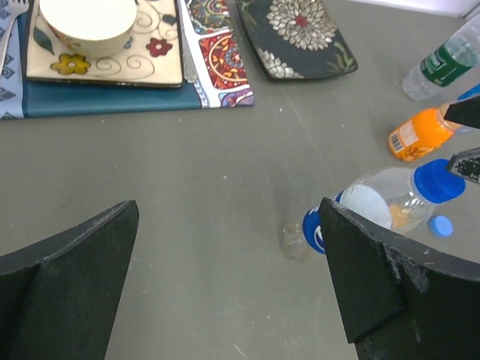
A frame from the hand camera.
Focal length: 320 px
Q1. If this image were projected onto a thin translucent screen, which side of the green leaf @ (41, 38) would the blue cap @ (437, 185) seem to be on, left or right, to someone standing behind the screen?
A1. Left.

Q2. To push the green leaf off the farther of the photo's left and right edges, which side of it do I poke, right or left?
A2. Left.

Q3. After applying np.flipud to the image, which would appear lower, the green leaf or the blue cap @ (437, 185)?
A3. The green leaf.

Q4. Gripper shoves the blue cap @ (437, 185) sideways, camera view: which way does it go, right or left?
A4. Right.

